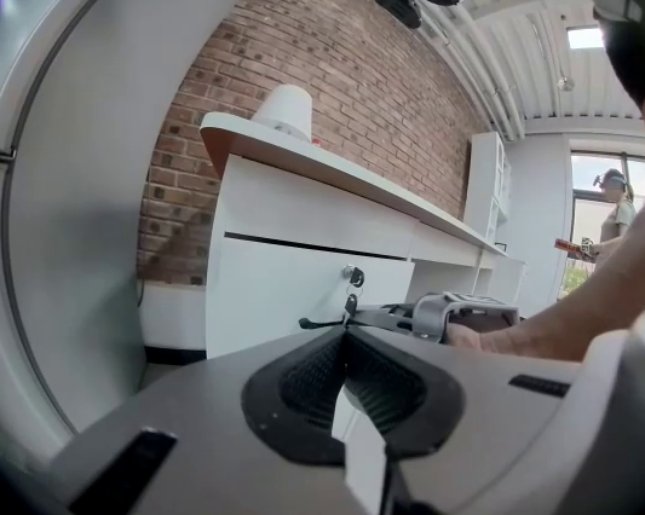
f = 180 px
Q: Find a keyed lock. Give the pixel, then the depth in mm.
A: (x=353, y=276), 220 millimeters
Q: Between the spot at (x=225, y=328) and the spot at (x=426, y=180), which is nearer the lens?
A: spot at (x=225, y=328)
